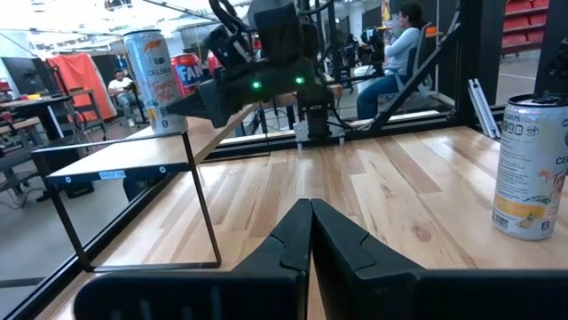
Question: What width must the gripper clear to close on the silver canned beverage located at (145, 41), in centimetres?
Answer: roughly 5.3 centimetres

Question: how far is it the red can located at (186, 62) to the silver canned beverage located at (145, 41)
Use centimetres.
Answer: roughly 17.4 centimetres

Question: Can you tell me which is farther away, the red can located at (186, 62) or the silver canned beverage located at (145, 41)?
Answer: The red can is farther.

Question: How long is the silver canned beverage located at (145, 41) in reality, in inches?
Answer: It measures roughly 5.7 inches.

